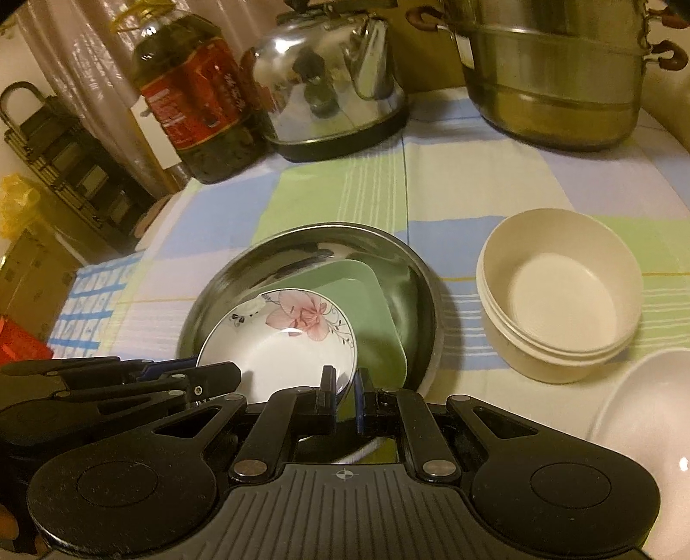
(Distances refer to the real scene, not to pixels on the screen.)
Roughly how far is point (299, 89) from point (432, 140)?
0.185 meters

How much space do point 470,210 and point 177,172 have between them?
70.57 inches

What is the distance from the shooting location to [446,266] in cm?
25.6

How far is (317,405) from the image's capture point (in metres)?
0.095

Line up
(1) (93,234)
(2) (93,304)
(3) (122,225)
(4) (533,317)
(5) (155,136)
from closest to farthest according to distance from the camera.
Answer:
1. (4) (533,317)
2. (2) (93,304)
3. (5) (155,136)
4. (1) (93,234)
5. (3) (122,225)

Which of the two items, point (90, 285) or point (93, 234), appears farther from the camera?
point (93, 234)

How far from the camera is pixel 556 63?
0.207 meters

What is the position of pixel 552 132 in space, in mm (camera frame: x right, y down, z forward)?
(238, -189, 274)

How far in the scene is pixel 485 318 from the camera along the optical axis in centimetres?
20.6

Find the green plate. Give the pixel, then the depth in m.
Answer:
(379, 327), 0.238 m

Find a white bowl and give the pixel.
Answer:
(647, 430)

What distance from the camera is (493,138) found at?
1.121 ft

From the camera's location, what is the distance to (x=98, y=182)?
1591 mm

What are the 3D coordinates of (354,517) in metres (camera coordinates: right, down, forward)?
(0.002, 0.036, 0.044)

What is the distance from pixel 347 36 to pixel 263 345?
1.193ft

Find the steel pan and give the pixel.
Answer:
[302,245]

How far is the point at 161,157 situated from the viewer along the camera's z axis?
1.259 m

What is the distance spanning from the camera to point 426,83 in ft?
1.510

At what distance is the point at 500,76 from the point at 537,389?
1.074 ft

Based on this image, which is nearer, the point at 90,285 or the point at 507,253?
the point at 507,253
